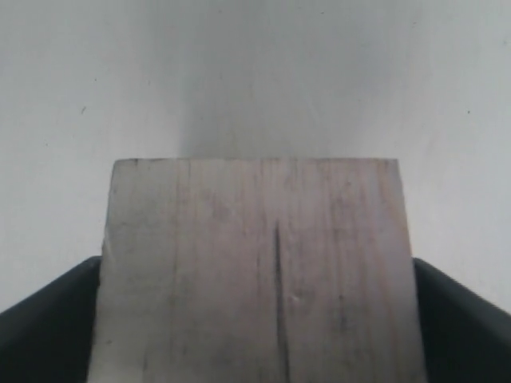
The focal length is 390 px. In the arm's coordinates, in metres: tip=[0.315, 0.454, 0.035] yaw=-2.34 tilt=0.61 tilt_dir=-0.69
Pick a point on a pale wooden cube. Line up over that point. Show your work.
Pale wooden cube: at (255, 272)
Where the gripper would land: (252, 281)
Gap right in the picture: about 0.001 m
Gap up in the picture: about 0.003 m
Picture right, in the arm's axes = (cos(yaw), sin(yaw)) = (cos(-2.34), sin(-2.34)) = (-0.696, -0.718)
Picture up, in the arm's axes = (-sin(yaw), cos(yaw)) = (0.718, -0.696)
Move = gap right * picture right + gap up * picture up = 0.001 * (-0.696, -0.718) + 0.003 * (0.718, -0.696) = (0.001, -0.003) m
Goal = tip + move = (0.315, 0.454) + (0.001, -0.003) = (0.316, 0.451) m
Distance to move = sqrt(0.001^2 + (-0.003)^2) = 0.003 m
Lined up already (within 0.02 m)? 0.003 < 0.02, so yes
